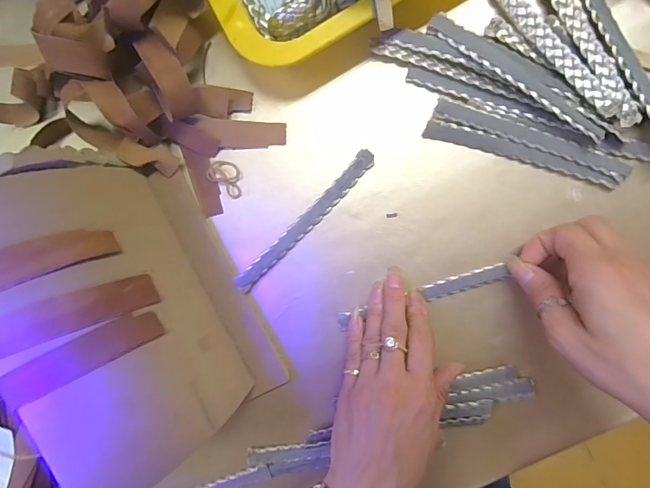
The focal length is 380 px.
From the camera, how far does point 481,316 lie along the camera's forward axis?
0.957 ft

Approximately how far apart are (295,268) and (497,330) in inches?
6.31

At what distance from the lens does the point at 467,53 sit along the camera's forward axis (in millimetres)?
271

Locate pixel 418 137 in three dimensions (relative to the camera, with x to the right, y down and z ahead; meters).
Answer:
(0.068, -0.078, 0.289)

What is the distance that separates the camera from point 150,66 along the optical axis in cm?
25.2

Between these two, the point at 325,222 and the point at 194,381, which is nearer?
the point at 194,381

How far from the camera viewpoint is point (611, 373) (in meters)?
0.207

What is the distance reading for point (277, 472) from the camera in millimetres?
303

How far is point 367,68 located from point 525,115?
0.386 feet

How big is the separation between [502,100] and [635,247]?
0.142 metres

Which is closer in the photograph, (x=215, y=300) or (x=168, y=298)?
(x=168, y=298)

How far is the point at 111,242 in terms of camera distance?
0.230m

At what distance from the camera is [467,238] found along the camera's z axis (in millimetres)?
291

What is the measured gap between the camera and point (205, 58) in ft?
0.972

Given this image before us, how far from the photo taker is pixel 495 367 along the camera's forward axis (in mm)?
292

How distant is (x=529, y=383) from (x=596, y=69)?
0.731 ft

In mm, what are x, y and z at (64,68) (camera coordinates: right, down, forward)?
(-172, -115, 254)

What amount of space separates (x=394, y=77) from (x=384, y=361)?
7.99 inches

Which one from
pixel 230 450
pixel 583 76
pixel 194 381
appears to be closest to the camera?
pixel 194 381

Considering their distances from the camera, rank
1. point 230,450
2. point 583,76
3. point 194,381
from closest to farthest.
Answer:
1. point 194,381
2. point 583,76
3. point 230,450

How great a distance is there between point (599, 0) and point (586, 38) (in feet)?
0.101

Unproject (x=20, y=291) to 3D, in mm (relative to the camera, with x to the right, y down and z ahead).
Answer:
(-159, 25, 196)

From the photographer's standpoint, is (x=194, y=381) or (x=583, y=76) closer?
(x=194, y=381)
